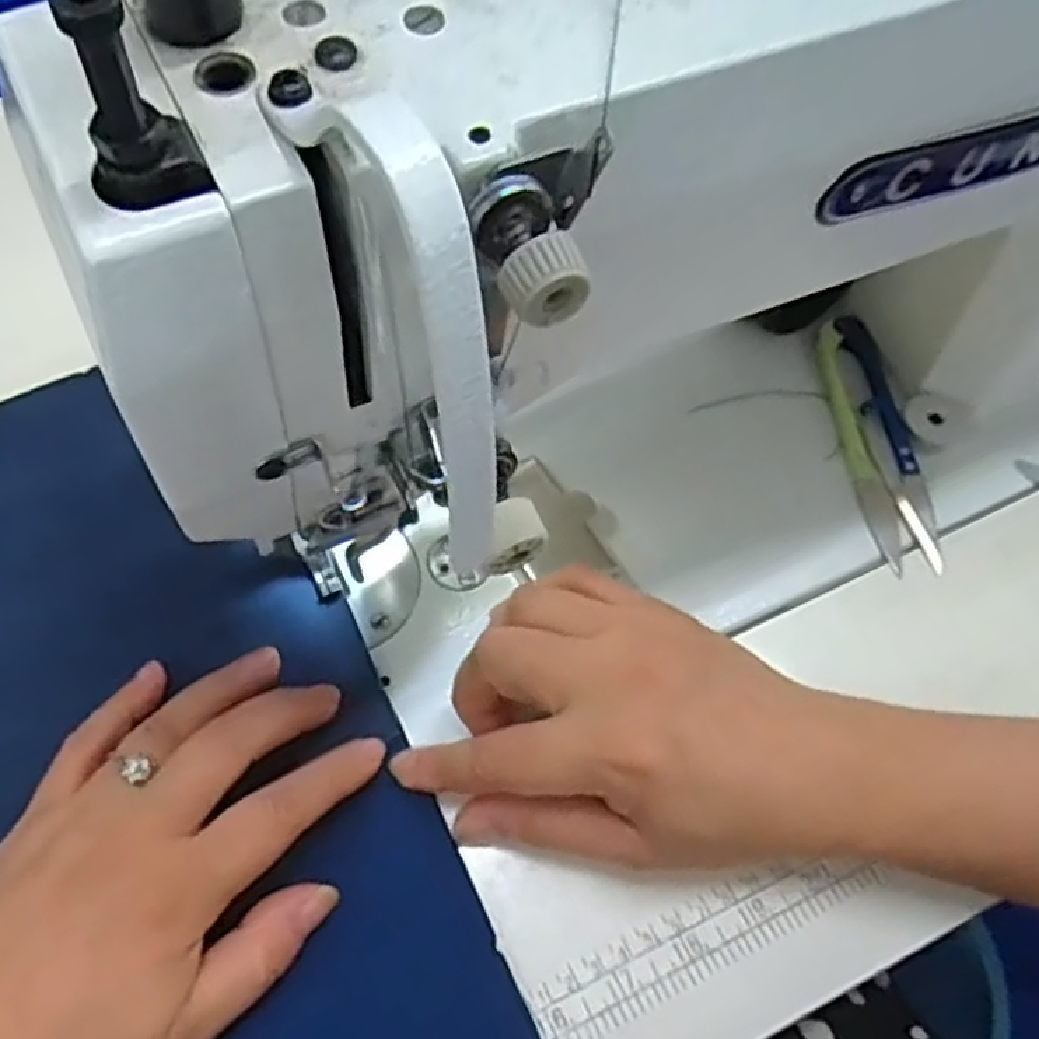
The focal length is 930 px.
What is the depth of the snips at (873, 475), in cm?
39.5
